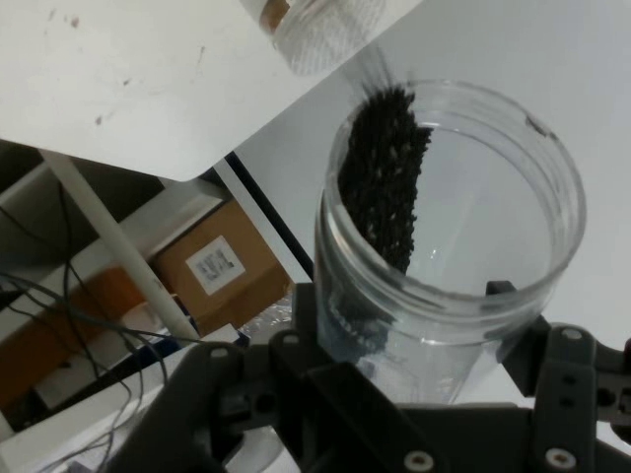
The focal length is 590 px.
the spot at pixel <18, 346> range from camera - 116.1 centimeters
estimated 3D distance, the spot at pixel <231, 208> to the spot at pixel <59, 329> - 40.8 centimeters
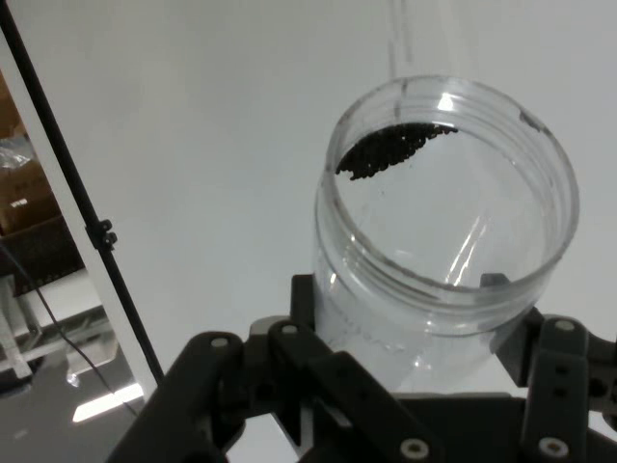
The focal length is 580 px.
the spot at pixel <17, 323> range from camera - 322.1 centimeters
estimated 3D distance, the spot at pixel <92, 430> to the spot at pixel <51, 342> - 53.1 centimeters
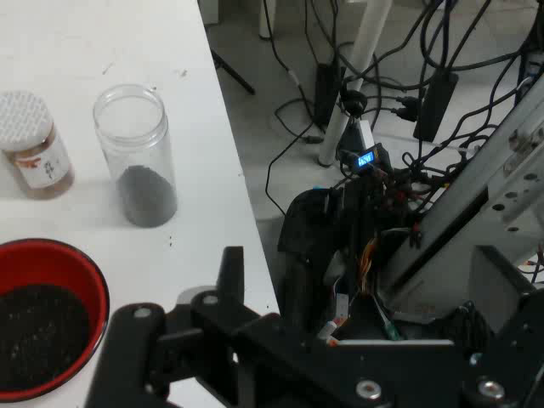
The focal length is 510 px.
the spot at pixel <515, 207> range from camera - 58.1 centimeters
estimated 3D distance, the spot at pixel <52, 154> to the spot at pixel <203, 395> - 29.2 centimeters
